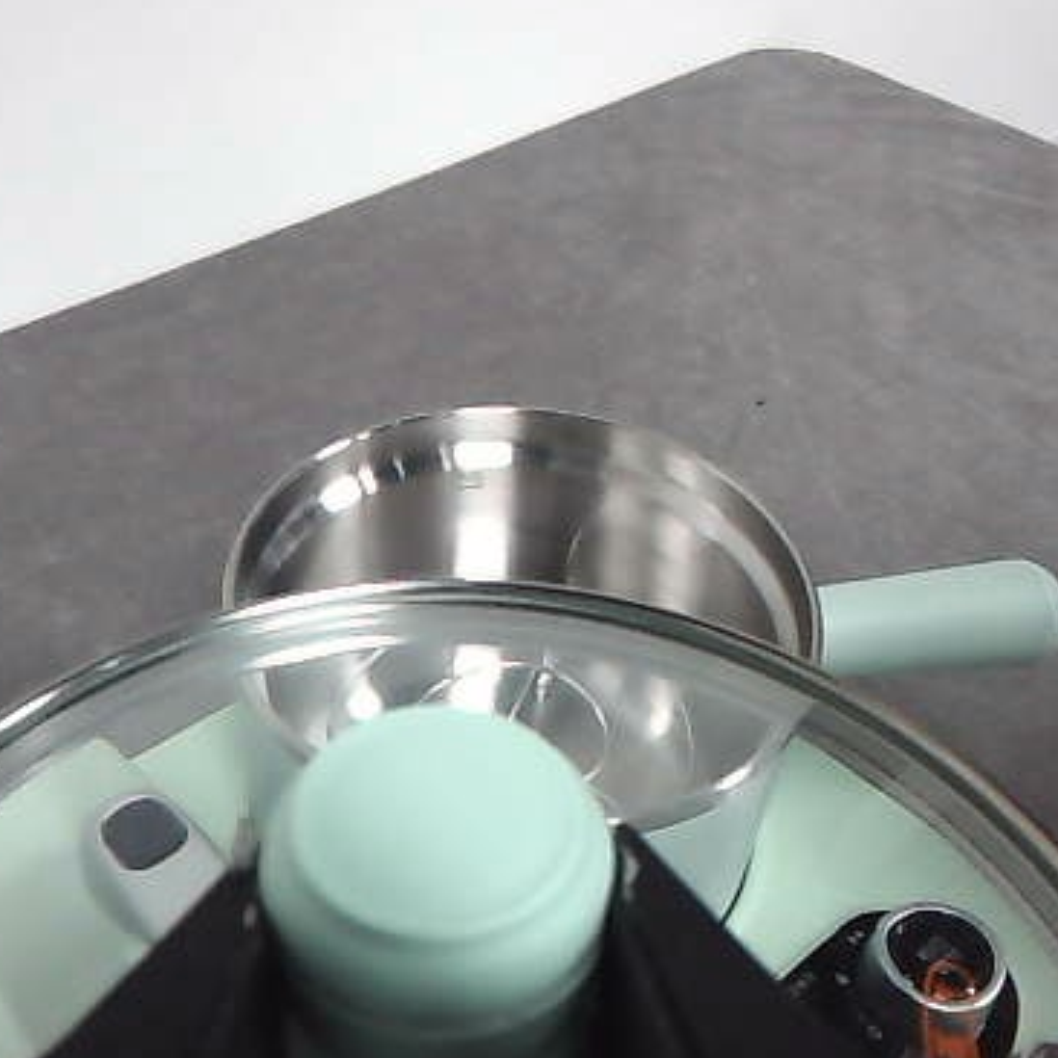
**What width must the gripper clear to close on the round mint-green knob (centimeters)? Number only.**
3

**How far is the lid at (x=18, y=880) to the round mint-green knob at (x=435, y=859) (centimeters)? Number only.**
8

